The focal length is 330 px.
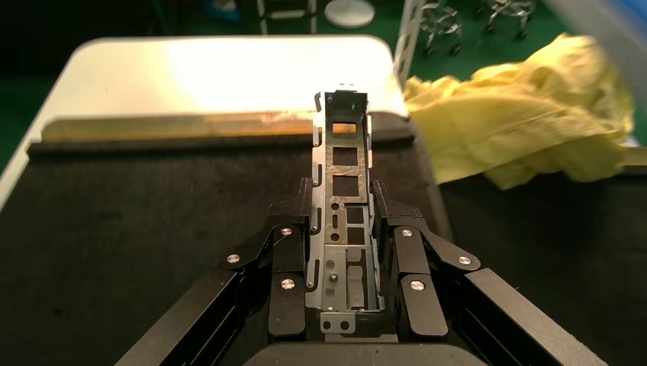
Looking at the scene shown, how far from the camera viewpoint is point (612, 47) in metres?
0.18

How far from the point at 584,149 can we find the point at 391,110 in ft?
0.88

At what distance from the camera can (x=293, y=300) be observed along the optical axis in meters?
0.08

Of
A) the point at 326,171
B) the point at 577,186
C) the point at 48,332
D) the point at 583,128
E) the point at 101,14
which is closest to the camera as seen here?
the point at 326,171

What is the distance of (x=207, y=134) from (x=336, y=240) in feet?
1.21

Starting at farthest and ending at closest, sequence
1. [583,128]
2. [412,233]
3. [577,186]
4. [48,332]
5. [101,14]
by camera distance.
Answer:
[101,14] → [577,186] → [583,128] → [48,332] → [412,233]

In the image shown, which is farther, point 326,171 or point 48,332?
point 48,332

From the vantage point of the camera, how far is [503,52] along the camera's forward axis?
6.918 ft

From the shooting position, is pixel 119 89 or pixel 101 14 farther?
pixel 101 14

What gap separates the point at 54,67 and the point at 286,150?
196.1 cm

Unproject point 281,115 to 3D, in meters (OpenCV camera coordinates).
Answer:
(-0.064, -0.102, 0.478)

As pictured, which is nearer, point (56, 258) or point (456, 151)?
point (56, 258)

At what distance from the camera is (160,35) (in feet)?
5.74

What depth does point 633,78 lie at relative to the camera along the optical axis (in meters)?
0.17

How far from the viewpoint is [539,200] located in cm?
50.4

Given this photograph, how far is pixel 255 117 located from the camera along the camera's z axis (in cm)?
47.5

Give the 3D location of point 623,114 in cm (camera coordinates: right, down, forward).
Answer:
(48.5, -11.7, 53.7)

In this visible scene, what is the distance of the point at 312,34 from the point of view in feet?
6.78

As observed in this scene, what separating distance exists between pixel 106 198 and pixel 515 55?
2.41m

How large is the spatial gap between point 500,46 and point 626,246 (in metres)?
2.09

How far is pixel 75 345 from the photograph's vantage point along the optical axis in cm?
30.2

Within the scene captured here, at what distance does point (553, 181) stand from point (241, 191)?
0.48 m

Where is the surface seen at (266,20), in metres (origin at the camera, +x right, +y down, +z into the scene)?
(-0.375, -1.052, 2.099)
